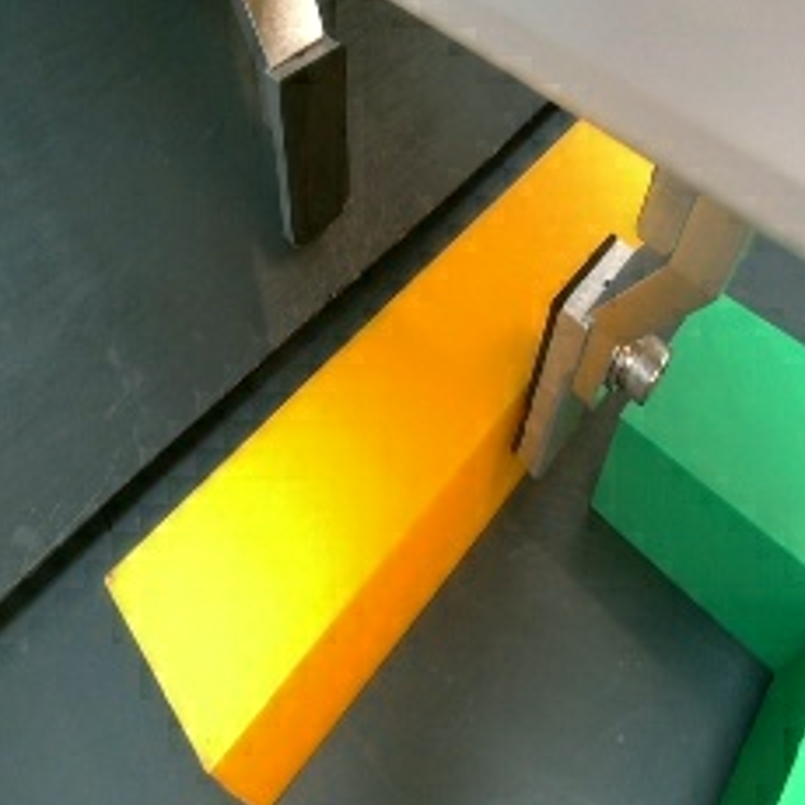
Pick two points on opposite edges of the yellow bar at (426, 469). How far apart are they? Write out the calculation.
Physical size ≈ 5.3 cm
Edges: (312, 382), (489, 518)
Size in the image = √((489 - 312)² + (518 - 382)²) = 223 px
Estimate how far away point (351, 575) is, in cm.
10.3
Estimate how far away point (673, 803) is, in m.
0.114
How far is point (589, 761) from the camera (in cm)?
11.9
